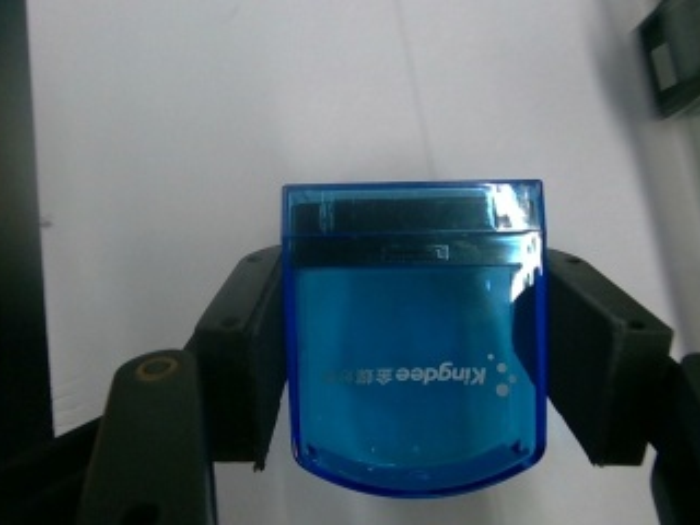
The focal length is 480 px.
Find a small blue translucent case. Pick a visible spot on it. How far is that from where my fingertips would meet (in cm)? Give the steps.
Where the fingertips would meet: pixel (401, 298), depth ≈ 11.2 cm
Small blue translucent case: pixel (414, 281), depth ≈ 7.8 cm
Forward = object depth - fingertip depth = 7.8 - 11.2 = -3.4 cm
Right of the fingertips ≈ -0.1 cm
Down from the fingertips ≈ -0.5 cm
Straight-line distance = sqrt(forward^2 + right^2 + down^2) = sqrt((-3.4)^2 + (-0.1)^2 + (-0.5)^2) = 3.4 cm
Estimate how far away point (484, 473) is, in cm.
7.6
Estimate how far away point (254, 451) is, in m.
0.072
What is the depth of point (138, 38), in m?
0.139
